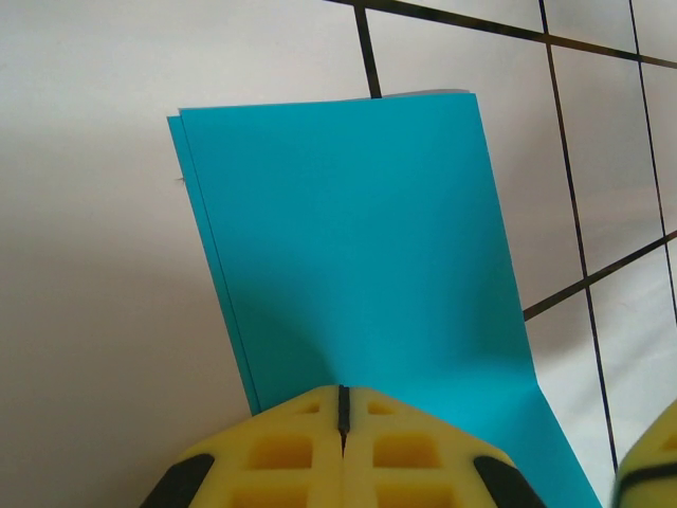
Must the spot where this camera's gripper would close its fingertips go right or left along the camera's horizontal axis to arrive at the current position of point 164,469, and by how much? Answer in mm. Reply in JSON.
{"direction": "left", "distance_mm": 33}

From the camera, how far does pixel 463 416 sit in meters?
0.121

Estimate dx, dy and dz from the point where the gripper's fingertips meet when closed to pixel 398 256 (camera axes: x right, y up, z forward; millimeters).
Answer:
(15, 34, 17)

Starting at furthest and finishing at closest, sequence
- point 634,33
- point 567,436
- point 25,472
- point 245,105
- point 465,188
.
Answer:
1. point 634,33
2. point 567,436
3. point 465,188
4. point 245,105
5. point 25,472

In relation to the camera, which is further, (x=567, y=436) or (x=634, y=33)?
(x=634, y=33)

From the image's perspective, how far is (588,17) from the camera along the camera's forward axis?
0.190m

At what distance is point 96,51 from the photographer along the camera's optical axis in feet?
0.238

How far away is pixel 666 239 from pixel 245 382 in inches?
10.07

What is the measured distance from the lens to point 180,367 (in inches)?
3.06

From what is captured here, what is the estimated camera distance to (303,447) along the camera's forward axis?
7.2 centimetres

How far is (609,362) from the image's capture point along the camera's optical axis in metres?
0.182

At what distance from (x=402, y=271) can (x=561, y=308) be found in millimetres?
87

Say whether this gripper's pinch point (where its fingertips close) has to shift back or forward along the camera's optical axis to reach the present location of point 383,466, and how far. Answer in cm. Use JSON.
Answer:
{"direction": "back", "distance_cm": 2.1}

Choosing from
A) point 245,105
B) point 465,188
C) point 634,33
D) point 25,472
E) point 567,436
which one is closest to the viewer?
point 25,472

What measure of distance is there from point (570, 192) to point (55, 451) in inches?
7.26

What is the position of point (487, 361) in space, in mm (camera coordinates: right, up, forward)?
(47, -32, 129)

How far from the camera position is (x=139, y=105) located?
7.6cm

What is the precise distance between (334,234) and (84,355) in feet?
0.183

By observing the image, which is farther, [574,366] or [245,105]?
[574,366]

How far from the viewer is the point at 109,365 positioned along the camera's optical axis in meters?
0.071

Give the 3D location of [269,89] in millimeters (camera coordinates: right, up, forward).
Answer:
(-15, 37, 92)

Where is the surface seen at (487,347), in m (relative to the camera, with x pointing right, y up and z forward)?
(0.047, -0.028, 0.130)

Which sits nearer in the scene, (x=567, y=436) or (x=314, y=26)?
(x=314, y=26)

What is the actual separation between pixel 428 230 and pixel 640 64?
0.202 m

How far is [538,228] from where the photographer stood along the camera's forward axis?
154mm

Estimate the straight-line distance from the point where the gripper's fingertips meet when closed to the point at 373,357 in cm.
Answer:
1.6
